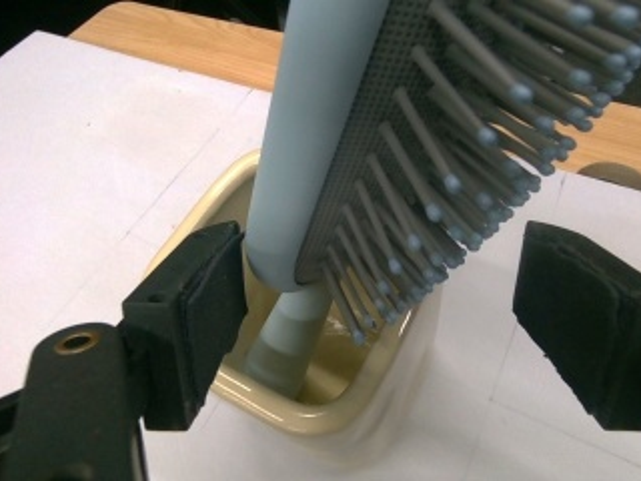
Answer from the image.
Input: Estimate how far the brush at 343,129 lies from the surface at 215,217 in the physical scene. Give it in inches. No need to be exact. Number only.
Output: 4
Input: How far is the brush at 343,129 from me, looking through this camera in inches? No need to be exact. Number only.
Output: 3
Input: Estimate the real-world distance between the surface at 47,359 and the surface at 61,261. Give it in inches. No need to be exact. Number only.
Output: 10
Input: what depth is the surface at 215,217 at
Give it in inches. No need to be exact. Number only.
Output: 6
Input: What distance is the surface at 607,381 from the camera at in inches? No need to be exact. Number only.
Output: 3
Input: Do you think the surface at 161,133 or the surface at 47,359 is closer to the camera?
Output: surface at 47,359
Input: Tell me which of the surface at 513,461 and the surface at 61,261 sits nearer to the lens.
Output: surface at 513,461
